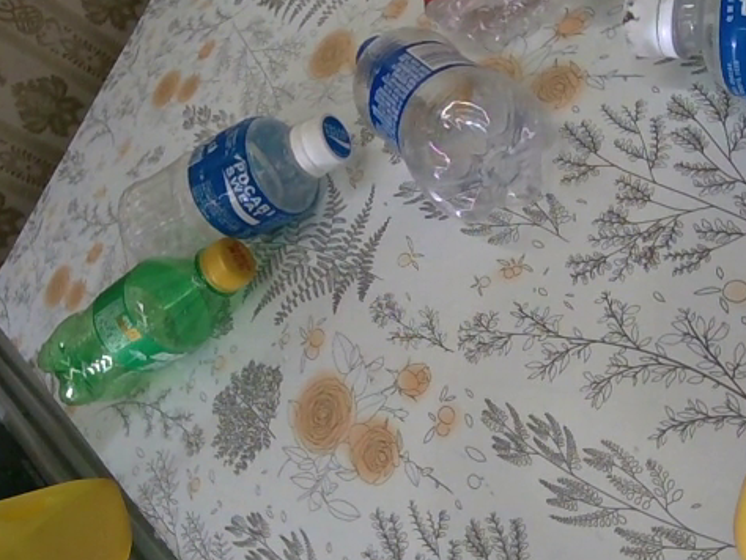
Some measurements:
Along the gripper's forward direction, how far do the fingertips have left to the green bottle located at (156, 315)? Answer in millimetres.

Looks like 241 mm.

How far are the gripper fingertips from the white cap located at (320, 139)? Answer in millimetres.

268 mm in a straight line.

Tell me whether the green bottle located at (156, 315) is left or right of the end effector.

From what I can see, left.

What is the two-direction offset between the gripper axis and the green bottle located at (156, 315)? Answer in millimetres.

It's 154 mm left and 100 mm down.

